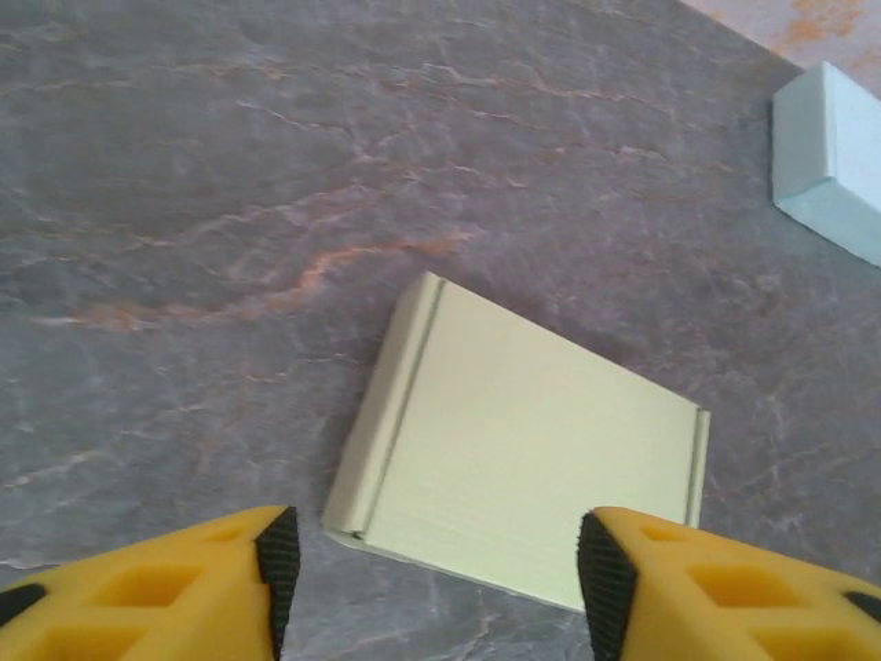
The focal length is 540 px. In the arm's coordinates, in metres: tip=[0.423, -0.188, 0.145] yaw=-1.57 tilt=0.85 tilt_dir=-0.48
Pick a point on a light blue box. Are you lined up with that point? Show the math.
Light blue box: pixel (833, 159)
Where the gripper would land if lowered straight down: (285, 508)
Error right in the picture ≈ 0.338 m
Error up in the picture ≈ 0.217 m
Picture right, in the arm's axes = (cos(yaw), sin(yaw)) = (cos(-1.57), sin(-1.57)) = (0.001, -1.000)
Picture up, in the arm's axes = (-sin(yaw), cos(yaw)) = (1.000, 0.001)
Move = error right × picture right + error up × picture up = 0.338 × (0.001, -1.000) + 0.217 × (1.000, 0.001) = (0.217, -0.338) m
Target = tip + move = (0.423, -0.188) + (0.217, -0.338) = (0.640, -0.526) m
Distance to move = √(0.217² + (-0.338)²) = 0.402 m
Lined up (within 0.02 m)? 0.402 ≥ 0.02, so no
